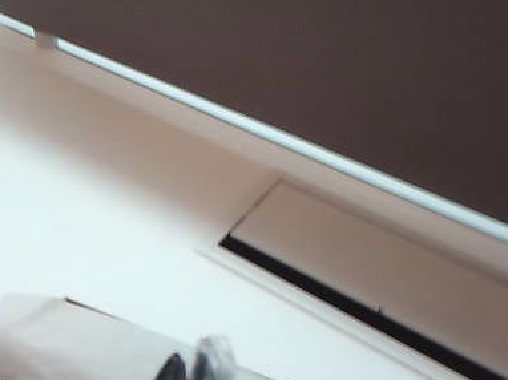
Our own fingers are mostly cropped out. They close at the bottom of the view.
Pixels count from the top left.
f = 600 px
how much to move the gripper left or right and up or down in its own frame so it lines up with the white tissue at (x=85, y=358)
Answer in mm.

left 62, then down 136

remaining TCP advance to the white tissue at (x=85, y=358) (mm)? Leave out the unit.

105

